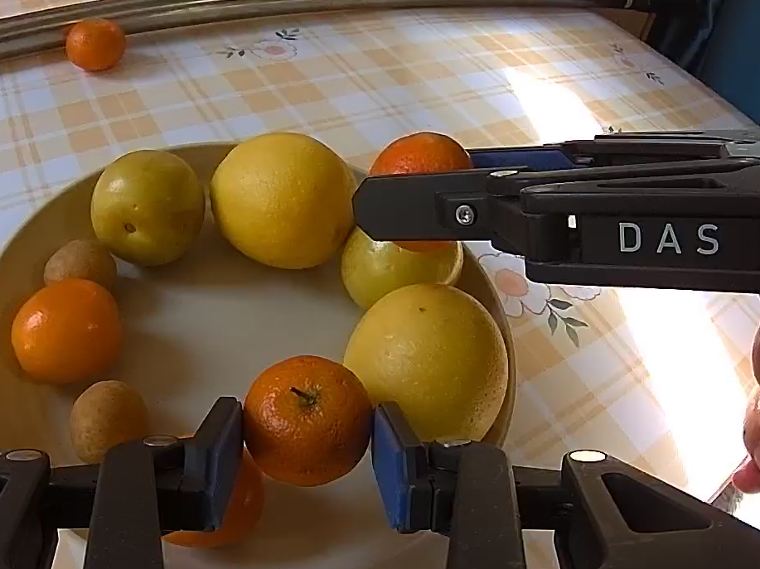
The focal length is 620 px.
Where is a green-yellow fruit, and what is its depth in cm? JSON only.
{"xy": [147, 207], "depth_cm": 22.4}
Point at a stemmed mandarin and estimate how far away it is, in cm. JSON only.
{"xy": [307, 420], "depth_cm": 13.3}
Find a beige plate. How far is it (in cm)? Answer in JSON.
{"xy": [225, 329], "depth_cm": 23.4}
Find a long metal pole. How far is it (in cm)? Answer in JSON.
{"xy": [233, 10], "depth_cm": 41.0}
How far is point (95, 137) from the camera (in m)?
0.316
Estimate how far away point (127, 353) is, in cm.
22.0
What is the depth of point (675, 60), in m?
0.681
